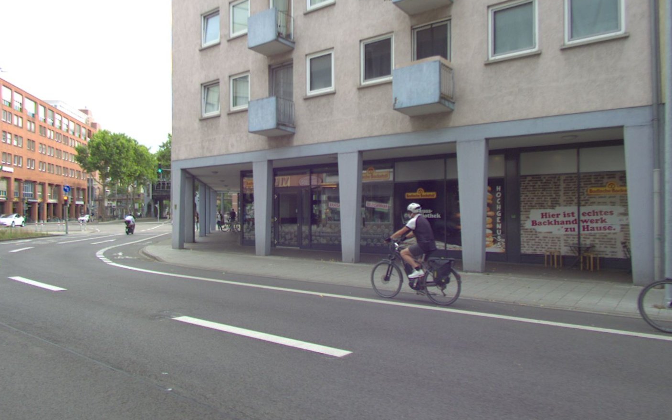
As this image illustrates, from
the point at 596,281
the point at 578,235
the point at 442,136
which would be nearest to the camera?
the point at 596,281

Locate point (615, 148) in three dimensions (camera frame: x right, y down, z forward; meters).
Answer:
(7.46, -1.62, 13.55)

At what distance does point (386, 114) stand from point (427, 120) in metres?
1.27

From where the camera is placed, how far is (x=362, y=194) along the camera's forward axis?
588 inches

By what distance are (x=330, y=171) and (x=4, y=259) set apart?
1331cm

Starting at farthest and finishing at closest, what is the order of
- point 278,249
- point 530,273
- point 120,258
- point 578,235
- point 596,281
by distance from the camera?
point 278,249 > point 120,258 > point 578,235 > point 530,273 > point 596,281

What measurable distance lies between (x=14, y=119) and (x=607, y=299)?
8874cm

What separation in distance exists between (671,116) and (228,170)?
1716 cm

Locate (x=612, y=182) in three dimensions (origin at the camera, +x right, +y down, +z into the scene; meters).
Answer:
(7.39, -0.72, 13.60)

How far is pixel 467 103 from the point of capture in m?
12.7

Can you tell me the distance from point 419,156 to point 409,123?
127 inches

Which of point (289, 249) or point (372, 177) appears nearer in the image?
point (372, 177)

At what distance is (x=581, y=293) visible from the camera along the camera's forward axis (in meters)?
9.64

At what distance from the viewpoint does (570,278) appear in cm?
1151

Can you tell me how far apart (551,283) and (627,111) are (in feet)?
12.9

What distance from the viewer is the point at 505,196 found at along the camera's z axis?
49.8 ft

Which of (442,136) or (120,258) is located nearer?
(442,136)

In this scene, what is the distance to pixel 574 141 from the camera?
14.1 m

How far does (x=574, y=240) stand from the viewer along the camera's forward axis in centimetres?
1412

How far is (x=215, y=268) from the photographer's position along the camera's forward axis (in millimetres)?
14101

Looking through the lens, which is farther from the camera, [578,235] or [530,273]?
[578,235]

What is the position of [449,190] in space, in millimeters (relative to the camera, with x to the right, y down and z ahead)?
(3716, -628, 16177)

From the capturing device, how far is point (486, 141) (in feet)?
41.0
